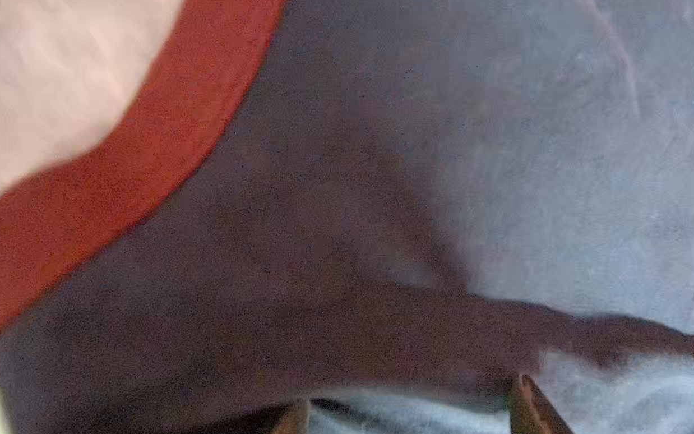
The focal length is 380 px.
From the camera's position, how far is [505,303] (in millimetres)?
105

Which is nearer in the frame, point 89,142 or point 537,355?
point 89,142

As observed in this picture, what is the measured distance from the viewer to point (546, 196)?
0.316ft

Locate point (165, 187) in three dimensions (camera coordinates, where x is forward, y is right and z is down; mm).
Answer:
(86, -37, -6)

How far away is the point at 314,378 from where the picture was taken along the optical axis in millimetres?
94

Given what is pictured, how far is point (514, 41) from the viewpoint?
86 millimetres

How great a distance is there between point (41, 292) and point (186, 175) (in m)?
0.034

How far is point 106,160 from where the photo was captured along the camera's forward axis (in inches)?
3.26

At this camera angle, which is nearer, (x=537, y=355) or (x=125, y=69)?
(x=125, y=69)

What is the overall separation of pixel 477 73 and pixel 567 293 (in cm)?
6.7

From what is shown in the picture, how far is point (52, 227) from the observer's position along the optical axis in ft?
0.275

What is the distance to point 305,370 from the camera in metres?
0.094

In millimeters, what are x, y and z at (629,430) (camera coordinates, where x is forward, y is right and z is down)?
(119, 96, 68)

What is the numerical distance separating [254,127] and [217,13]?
0.022m

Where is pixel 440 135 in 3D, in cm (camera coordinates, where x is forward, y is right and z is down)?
(9.0, 2.4, -1.9)

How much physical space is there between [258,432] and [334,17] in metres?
0.083

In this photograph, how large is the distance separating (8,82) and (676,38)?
6.29 inches

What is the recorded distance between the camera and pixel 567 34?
8.7 cm

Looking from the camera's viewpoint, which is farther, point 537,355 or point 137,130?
point 537,355

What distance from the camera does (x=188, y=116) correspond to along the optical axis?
0.274 ft

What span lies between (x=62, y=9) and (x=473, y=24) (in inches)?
3.28
